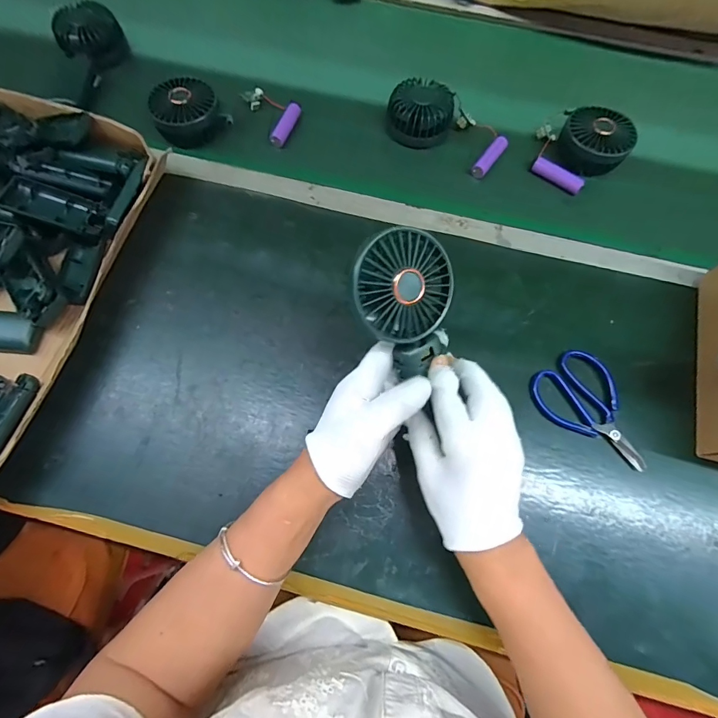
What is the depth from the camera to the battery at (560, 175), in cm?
50.9
